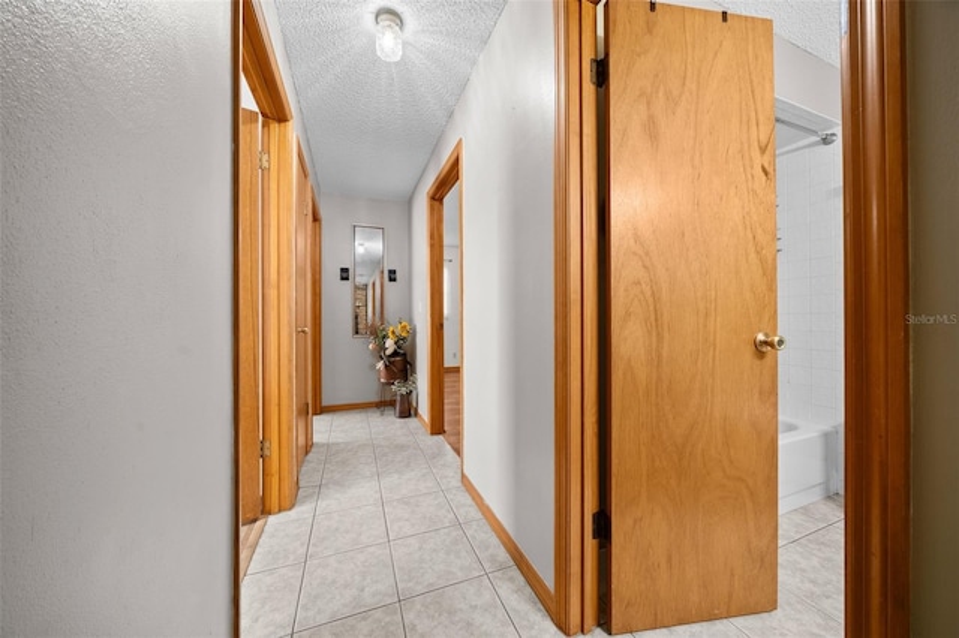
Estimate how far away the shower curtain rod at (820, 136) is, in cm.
227.7
